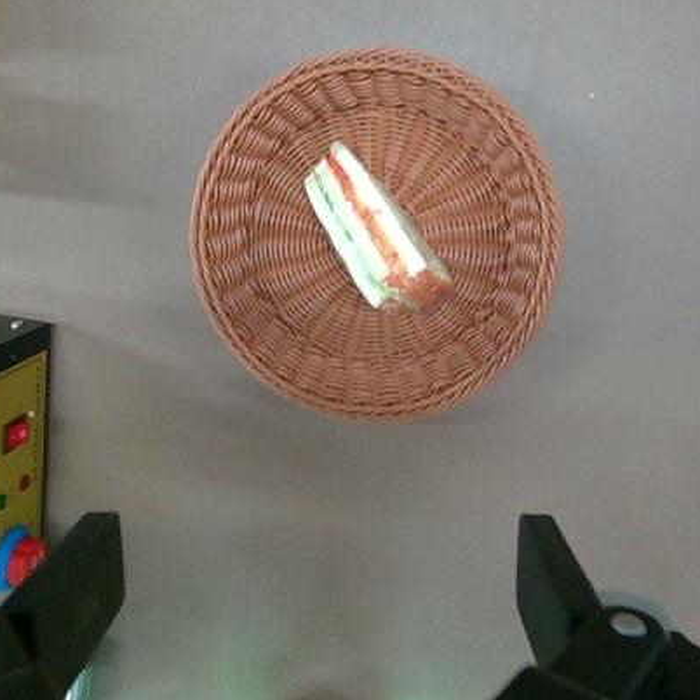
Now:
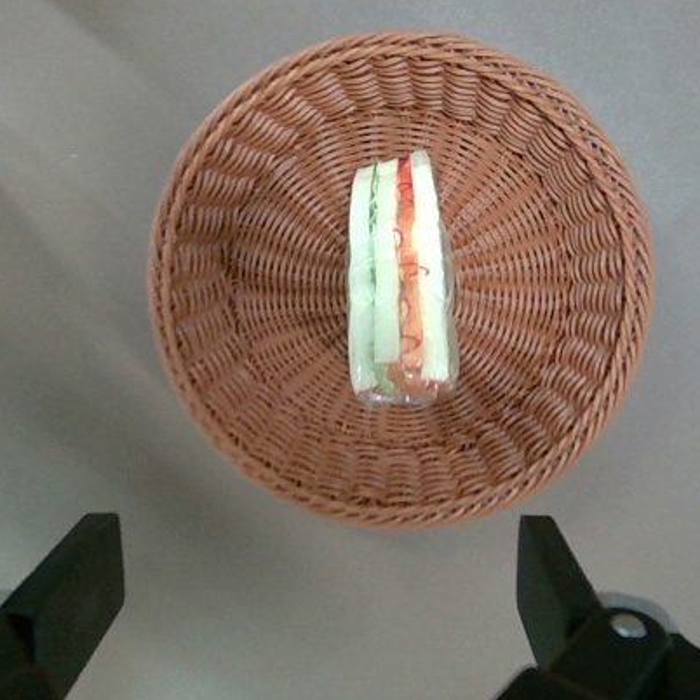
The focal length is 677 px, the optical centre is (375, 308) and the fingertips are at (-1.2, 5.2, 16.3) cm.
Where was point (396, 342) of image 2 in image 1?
[382, 263]
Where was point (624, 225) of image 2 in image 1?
[488, 107]
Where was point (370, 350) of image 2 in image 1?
[370, 278]
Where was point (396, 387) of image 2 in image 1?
[401, 292]
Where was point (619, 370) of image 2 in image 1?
[546, 201]
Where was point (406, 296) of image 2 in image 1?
[375, 234]
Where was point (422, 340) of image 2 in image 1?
[397, 252]
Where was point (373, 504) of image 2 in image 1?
[447, 387]
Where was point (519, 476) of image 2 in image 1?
[527, 310]
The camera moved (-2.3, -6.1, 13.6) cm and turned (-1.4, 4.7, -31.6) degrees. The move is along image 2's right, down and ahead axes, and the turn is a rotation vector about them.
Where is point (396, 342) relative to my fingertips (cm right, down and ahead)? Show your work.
Same point in image 1: (382, 263)
Lens distortion: small
Corrected for the turn = (382, 263) rotated by (1.4, -4.7, 31.6) degrees = (356, 243)
Parallax in y = 243 - 342 = -99 px
Pixels from centre = 243 - 308 = -65 px
Depth = (focal length * move down - pixels from centre * move ahead) / parallax = (677 * (-6.1) - (-65) * 13.6) / (-99) = (-4129.7 - (-884)) / (-99) = -3245.7 / (-99) = 32.8 cm
Right of the camera = (x - centre x) * depth / focal length = (396 - 375) * 32.8 / 677 = 1.0 cm
Down from the camera = (y - centre y) * depth / focal length = (342 - 308) * 32.8 / 677 = 1.6 cm
Offset = (right, down, depth) - fingertips = (1.0, 1.6, 32.8) - (-1.2, 5.2, 16.3) = (2.2, -3.6, 16.5) cm
Between the fingers? no
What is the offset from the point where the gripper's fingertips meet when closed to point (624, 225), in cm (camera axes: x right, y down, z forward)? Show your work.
Same point in image 1: (488, 107)
Lens distortion: small
Corrected for the turn = (488, 107) rotated by (1.4, -4.7, 31.6) degrees = (526, 167)
Parallax in x = 526 - 624 = -98 px
Pixels from centre = 526 - 375 = 151 px
Depth = (focal length * move right - pixels from centre * move ahead) / parallax = (677 * (-2.3) - 151 * 13.6) / (-98) = (-1557.1 - 2053.6) / (-98) = -3610.7 / (-98) = 36.8 cm
Right of the camera = (x - centre x) * depth / focal length = (624 - 375) * 36.8 / 677 = 13.5 cm
Down from the camera = (y - centre y) * depth / focal length = (225 - 308) * 36.8 / 677 = -4.5 cm
Offset = (right, down, depth) - fingertips = (13.5, -4.5, 36.8) - (-1.2, 5.2, 16.3) = (14.7, -9.7, 20.5) cm
Between the fingers? no
